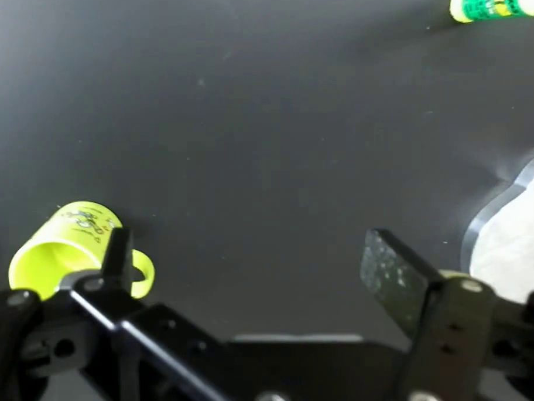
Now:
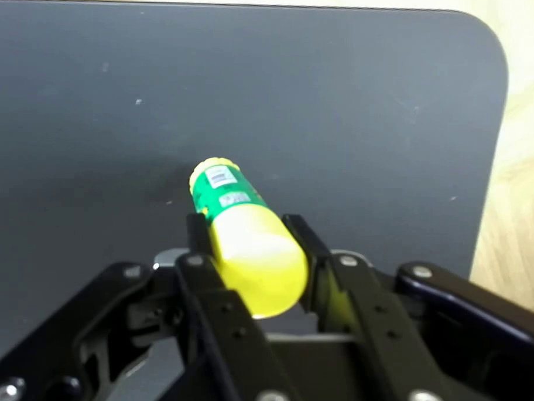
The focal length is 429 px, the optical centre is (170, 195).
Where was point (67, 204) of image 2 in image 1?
[345, 47]
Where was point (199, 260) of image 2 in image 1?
on the gripper
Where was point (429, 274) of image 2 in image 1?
on the gripper
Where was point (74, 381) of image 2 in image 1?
on the gripper
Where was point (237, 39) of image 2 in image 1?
out of view
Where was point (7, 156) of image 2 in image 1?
[302, 19]
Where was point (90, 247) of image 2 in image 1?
[363, 79]
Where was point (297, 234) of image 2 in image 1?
on the gripper
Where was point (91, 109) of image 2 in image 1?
out of view
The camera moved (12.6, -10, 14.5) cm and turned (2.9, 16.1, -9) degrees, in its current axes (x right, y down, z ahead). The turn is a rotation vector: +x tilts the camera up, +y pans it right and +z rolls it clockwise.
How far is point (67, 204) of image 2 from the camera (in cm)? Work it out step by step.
Match in image 1: (345, 47)
Lens distortion: small
With the camera's turn undone = (345, 47) rotated by (-2.9, -16.1, 9) degrees = (232, 98)
Shift in x = 232 - 67 = 165 px
Pixels from centre = 232 - 170 = 62 px
Depth = (focal length · move right - pixels from centre · move ahead) / shift = (429 · 12.6 - 62 · 14.5) / 165 = (5405.4 - 899) / 165 = 4506.4 / 165 = 27.3 cm
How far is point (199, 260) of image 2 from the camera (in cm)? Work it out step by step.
Match in image 1: it moves with the camera, so can't triangulate
Depth ≈ 12.7 cm
